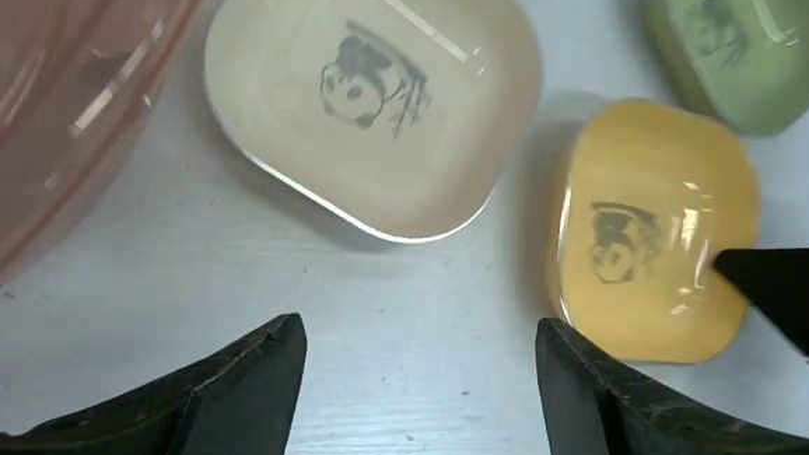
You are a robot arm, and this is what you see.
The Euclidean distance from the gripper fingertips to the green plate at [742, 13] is 385 millimeters.
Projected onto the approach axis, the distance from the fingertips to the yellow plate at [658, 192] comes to 182 millimeters.
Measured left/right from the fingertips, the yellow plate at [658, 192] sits 147 millimeters right.
